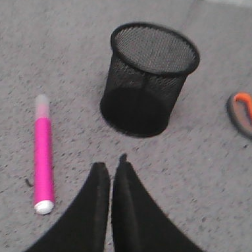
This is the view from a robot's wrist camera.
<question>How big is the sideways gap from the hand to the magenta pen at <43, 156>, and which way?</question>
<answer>Left 6.2 cm</answer>
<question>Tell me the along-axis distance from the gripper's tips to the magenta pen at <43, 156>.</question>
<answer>About 16.1 cm</answer>
